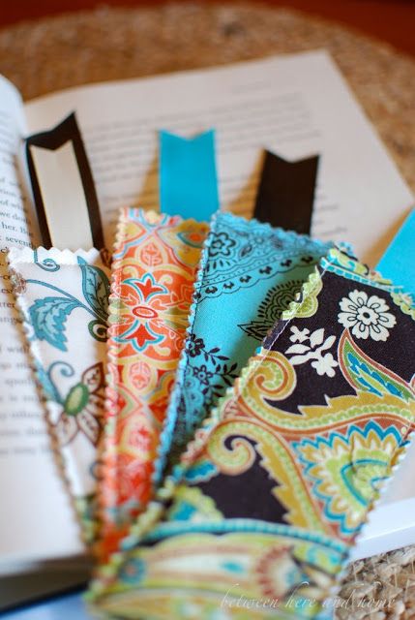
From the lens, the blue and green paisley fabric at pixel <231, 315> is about 29.8 centimetres away.
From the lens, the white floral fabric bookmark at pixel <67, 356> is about 28.5 centimetres away.
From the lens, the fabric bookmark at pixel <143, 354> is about 28.6 centimetres away.
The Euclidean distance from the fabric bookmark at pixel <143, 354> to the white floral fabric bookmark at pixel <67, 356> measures 2.3 centimetres.
